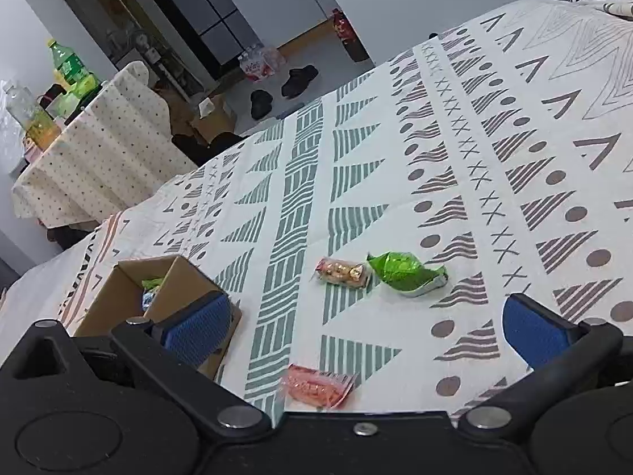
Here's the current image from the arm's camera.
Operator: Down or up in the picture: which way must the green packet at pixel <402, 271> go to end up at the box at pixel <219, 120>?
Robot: Up.
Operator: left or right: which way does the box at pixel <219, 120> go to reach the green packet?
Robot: Right.
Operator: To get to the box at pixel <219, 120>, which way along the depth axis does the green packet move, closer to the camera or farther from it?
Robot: Farther.
